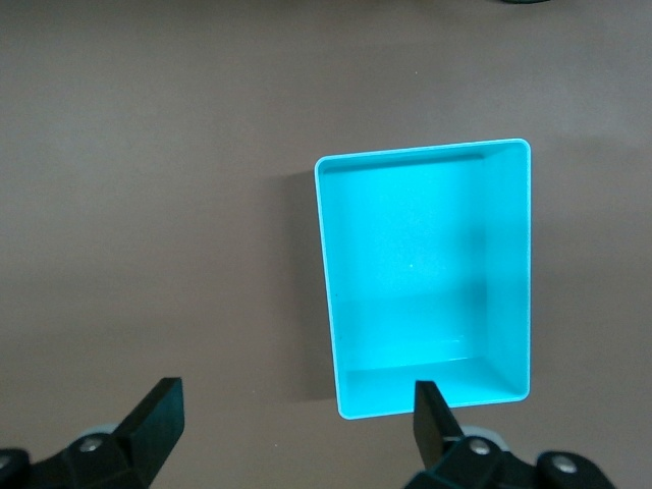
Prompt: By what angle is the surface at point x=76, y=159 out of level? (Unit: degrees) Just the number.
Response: 0

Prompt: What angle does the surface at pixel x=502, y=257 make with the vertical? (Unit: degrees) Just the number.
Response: 1

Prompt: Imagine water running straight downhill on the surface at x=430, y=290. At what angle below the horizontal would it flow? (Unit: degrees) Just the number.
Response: 1

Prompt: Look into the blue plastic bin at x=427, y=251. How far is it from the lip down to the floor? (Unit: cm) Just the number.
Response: 10.1

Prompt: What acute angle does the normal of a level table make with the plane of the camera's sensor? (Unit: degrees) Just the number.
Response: 81

